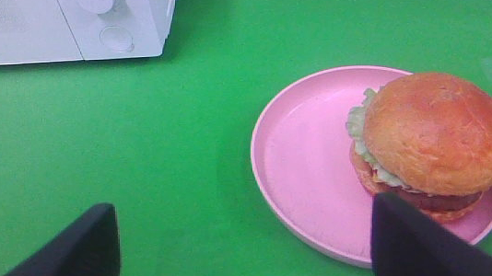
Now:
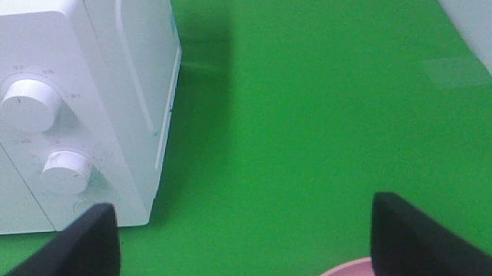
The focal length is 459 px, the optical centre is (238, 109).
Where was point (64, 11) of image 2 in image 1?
out of view
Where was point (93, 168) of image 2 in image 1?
out of view
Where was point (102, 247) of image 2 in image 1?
on the gripper
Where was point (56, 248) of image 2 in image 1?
on the gripper
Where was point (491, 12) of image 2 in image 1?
out of view
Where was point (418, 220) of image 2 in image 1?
on the gripper
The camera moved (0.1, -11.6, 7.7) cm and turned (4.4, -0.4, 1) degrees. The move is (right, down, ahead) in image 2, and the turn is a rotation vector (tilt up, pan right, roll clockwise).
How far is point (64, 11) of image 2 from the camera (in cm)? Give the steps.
Match in image 1: out of view, so can't triangulate
Depth ≈ 27.1 cm
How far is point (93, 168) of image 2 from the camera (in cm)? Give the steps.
Match in image 1: out of view, so can't triangulate
Depth ≈ 35.0 cm
